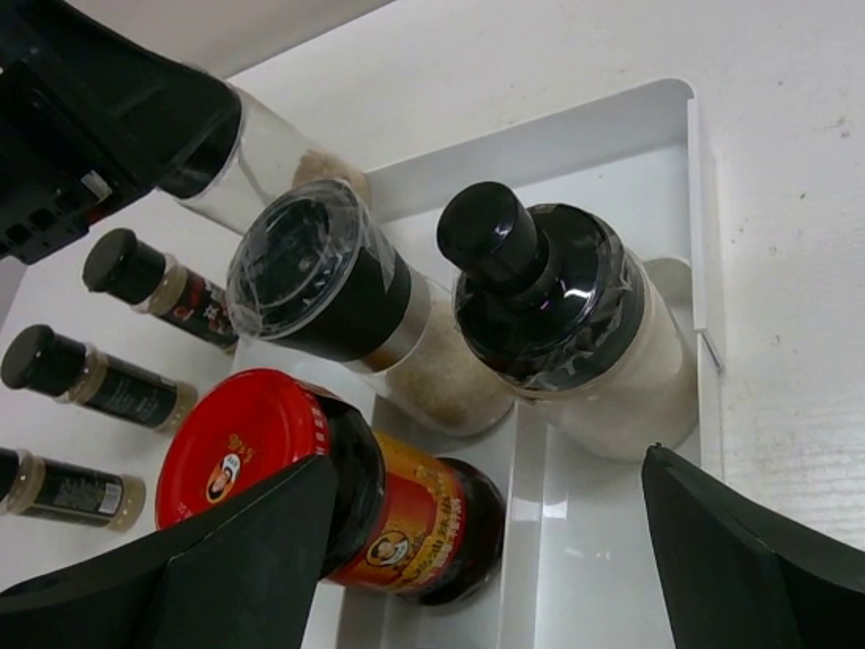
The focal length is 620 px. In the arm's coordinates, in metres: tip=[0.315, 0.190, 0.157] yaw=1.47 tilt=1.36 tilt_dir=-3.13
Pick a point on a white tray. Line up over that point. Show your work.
White tray: at (570, 627)
Where the gripper would land: (649, 558)
Offset right in the picture ≈ -0.037 m
Offset up in the picture ≈ -0.025 m
Picture right, in the arm's axes = (cos(yaw), sin(yaw)) = (cos(1.47), sin(1.47)) = (0.101, 0.995)
Picture up, in the arm's axes = (-sin(yaw), cos(yaw)) = (-0.995, 0.101)
Move = offset right * picture right + offset up * picture up = -0.037 * (0.101, 0.995) + (-0.025) * (-0.995, 0.101) = (0.021, -0.039) m
Goal = tip + move = (0.315, 0.190) + (0.021, -0.039) = (0.336, 0.151) m
Distance to move = sqrt(0.021^2 + (-0.039)^2) = 0.044 m
Lined up before moving (within 0.02 m)? 0.044 >= 0.02, so no
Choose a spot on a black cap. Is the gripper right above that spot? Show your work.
Black cap: at (43, 362)
Where the gripper would land: (649, 558)
Offset right in the picture ≈ -0.307 m
Offset up in the picture ≈ 0.121 m
Picture right, in the arm's axes = (cos(yaw), sin(yaw)) = (cos(1.47), sin(1.47)) = (0.101, 0.995)
Picture up, in the arm's axes = (-sin(yaw), cos(yaw)) = (-0.995, 0.101)
Move = offset right * picture right + offset up * picture up = -0.307 * (0.101, 0.995) + 0.121 * (-0.995, 0.101) = (-0.151, -0.293) m
Goal = tip + move = (0.315, 0.190) + (-0.151, -0.293) = (0.164, -0.103) m
Distance to move = sqrt((-0.151)^2 + (-0.293)^2) = 0.330 m
Lined up (within 0.02 m)? 0.330 >= 0.02, so no
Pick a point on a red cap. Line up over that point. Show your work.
Red cap: at (258, 422)
Where the gripper would land: (649, 558)
Offset right in the picture ≈ -0.076 m
Offset up in the picture ≈ 0.024 m
Picture right, in the arm's axes = (cos(yaw), sin(yaw)) = (cos(1.47), sin(1.47)) = (0.101, 0.995)
Picture up, in the arm's axes = (-sin(yaw), cos(yaw)) = (-0.995, 0.101)
Move = offset right * picture right + offset up * picture up = -0.076 * (0.101, 0.995) + 0.024 * (-0.995, 0.101) = (-0.032, -0.073) m
Goal = tip + move = (0.315, 0.190) + (-0.032, -0.073) = (0.283, 0.117) m
Distance to move = sqrt((-0.032)^2 + (-0.073)^2) = 0.080 m
Lined up before moving (within 0.02 m)? 0.080 >= 0.02, so no
